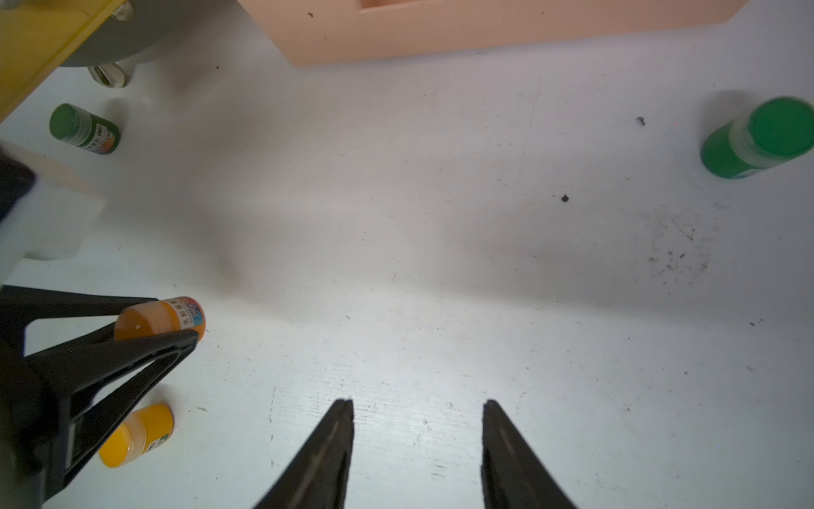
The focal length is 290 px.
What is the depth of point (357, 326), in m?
0.225
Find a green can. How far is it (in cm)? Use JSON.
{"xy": [77, 128], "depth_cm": 26.2}
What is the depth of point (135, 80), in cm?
29.3
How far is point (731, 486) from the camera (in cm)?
17.1
